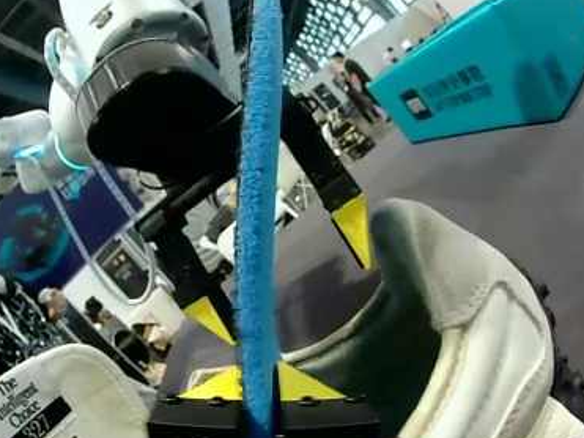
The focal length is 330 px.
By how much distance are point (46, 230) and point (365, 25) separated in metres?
7.246

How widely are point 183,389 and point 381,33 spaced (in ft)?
24.623

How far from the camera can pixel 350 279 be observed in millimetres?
364

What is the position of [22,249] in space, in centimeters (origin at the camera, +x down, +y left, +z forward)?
(13.8, 143.1, 133.9)

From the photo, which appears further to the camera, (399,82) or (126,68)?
(399,82)

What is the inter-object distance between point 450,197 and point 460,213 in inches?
1.77

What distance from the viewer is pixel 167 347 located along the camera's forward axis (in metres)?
3.535

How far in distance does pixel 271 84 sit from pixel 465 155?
388 millimetres

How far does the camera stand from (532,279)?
17.0 cm

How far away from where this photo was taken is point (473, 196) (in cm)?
30.6

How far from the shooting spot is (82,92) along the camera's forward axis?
126 millimetres

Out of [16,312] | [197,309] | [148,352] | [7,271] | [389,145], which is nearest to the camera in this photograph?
[197,309]

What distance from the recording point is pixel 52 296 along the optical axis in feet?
3.696

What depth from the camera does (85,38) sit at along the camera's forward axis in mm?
177

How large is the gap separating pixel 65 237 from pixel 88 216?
17.6 centimetres

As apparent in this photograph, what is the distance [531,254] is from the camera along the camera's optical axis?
0.187 meters

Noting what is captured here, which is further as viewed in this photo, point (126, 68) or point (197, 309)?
point (197, 309)

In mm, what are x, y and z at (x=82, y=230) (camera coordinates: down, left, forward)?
(47, 1121, 1530)

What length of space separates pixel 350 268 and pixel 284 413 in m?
0.319

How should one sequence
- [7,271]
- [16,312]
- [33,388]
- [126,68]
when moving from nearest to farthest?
[33,388]
[126,68]
[16,312]
[7,271]

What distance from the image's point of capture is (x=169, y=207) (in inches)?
7.76

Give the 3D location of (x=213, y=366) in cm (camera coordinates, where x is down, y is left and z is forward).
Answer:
(20.5, 10.8, 42.1)

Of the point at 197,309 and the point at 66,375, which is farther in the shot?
the point at 197,309
